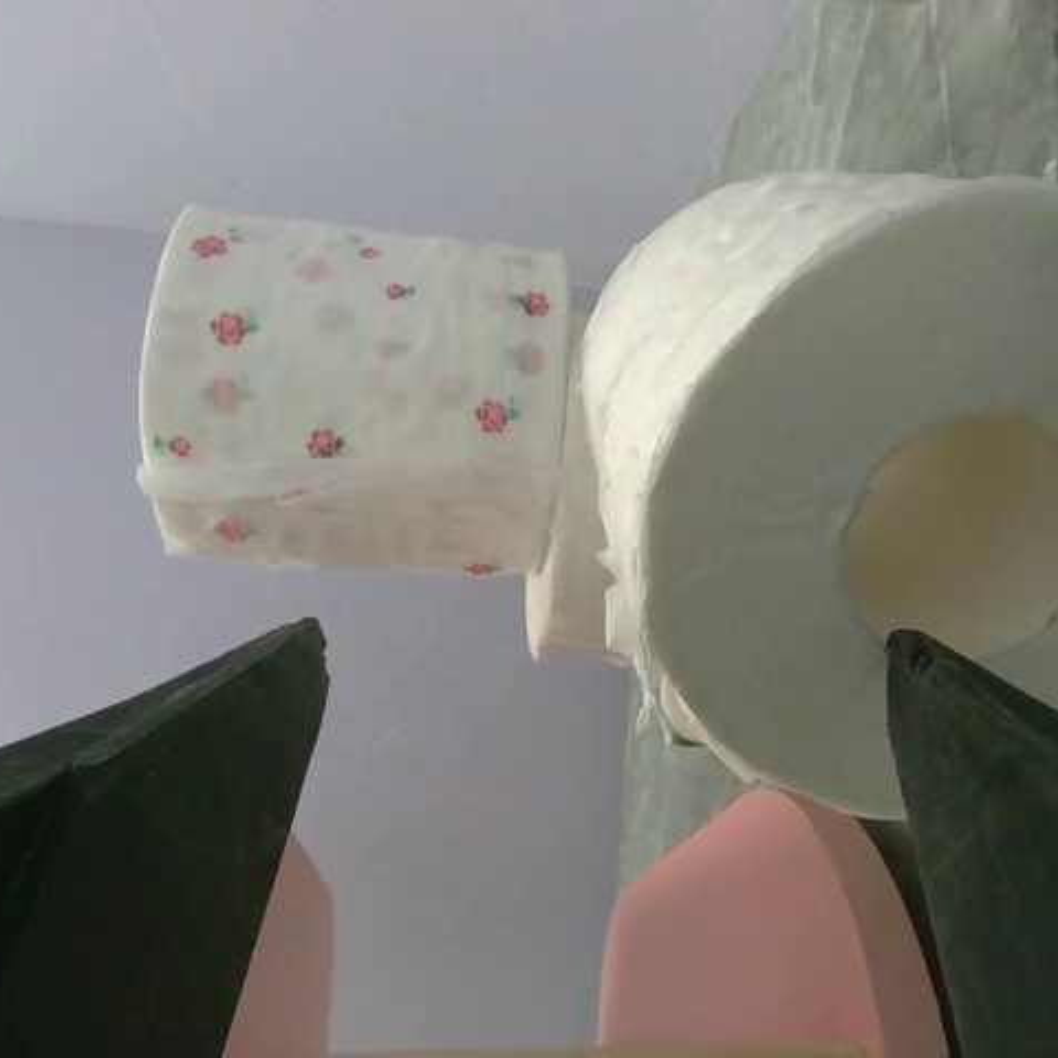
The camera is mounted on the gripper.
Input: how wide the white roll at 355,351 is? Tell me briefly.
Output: Maybe 11.4 cm.
